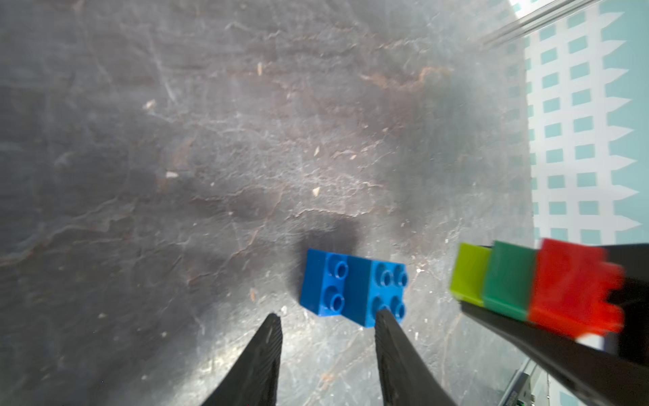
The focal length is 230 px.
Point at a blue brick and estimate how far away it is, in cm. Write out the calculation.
Location: (328, 268)
Edges: (304, 280), (344, 287)
Span in pixels = sqrt((344 - 304)**2 + (287 - 280)**2) = 41 px
Real span ~ 2.4 cm
Depth = focal length * real span / span in pixels = 230 * 2.4 / 41 = 13.5 cm
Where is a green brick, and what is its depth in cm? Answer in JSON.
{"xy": [467, 281], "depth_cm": 13.8}
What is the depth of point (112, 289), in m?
0.085
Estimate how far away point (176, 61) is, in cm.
10.1
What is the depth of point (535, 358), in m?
0.136
